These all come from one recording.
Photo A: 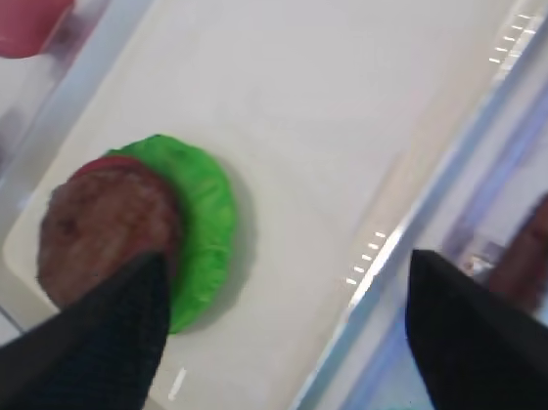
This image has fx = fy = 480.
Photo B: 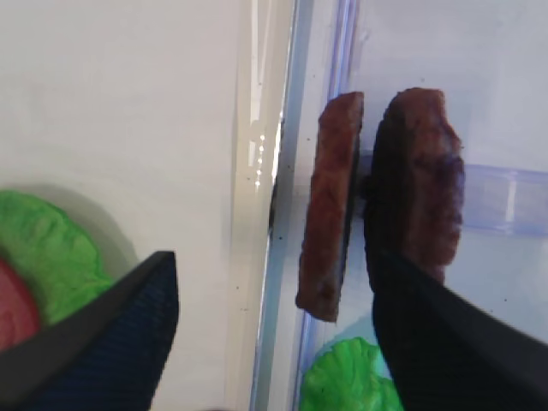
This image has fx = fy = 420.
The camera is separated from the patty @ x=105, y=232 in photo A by 273 mm.
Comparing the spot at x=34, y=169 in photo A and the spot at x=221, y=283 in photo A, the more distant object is the spot at x=34, y=169 in photo A.
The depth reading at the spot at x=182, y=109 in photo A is 317 mm.
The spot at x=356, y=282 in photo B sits 228 mm from the camera.
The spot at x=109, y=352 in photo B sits 77 mm from the camera.
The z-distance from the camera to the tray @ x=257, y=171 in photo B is 220 mm.
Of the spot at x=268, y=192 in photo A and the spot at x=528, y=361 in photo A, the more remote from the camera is the spot at x=268, y=192 in photo A.
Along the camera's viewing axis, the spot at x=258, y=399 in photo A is 278 mm out.
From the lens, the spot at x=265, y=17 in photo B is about 210 mm away.
